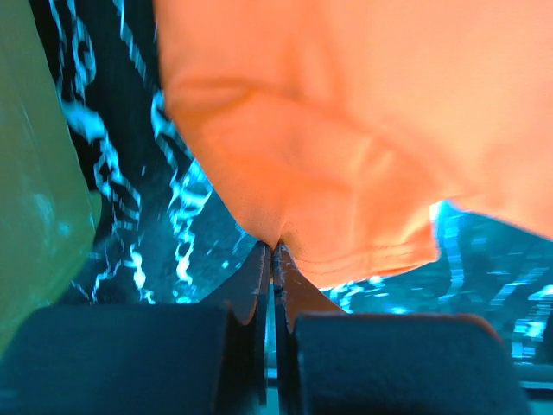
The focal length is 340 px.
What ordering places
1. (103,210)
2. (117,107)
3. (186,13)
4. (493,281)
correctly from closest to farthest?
(186,13) → (117,107) → (103,210) → (493,281)

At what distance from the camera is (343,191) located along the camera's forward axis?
211 millimetres

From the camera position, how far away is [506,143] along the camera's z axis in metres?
0.209

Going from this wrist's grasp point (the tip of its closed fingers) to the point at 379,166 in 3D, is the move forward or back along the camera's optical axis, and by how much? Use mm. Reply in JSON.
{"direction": "forward", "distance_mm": 62}

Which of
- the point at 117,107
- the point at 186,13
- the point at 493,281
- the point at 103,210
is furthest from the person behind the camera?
the point at 493,281

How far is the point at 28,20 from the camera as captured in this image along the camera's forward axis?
17.3 centimetres

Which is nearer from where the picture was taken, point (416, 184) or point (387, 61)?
point (387, 61)

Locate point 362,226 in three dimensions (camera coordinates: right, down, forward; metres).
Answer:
(0.054, 0.010, 0.216)

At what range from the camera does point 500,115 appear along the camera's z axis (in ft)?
0.669

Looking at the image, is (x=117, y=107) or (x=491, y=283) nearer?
(x=117, y=107)

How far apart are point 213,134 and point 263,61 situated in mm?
49

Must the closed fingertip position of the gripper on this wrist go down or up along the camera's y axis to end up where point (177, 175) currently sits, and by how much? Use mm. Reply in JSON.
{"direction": "up", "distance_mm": 42}

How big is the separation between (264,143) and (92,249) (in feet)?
0.472

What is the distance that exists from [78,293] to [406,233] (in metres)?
0.241

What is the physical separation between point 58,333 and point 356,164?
19.4 cm

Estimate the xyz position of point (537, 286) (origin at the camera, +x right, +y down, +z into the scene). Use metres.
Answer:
(0.201, 0.059, 0.259)

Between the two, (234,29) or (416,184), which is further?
(416,184)

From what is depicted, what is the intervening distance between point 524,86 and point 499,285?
14.7cm

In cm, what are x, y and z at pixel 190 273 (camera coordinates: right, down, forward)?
(-6.4, 4.6, 24.6)

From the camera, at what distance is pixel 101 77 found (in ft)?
0.630

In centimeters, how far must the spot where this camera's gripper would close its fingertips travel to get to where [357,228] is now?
8.5

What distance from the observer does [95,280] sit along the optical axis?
246 mm

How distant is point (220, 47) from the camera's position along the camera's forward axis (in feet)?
0.597

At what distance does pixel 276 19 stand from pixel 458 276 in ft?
0.713

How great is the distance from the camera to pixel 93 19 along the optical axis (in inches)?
7.10

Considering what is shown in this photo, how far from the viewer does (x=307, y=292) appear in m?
0.094

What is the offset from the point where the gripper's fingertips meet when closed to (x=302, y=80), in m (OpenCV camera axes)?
(0.016, -0.093, 0.042)
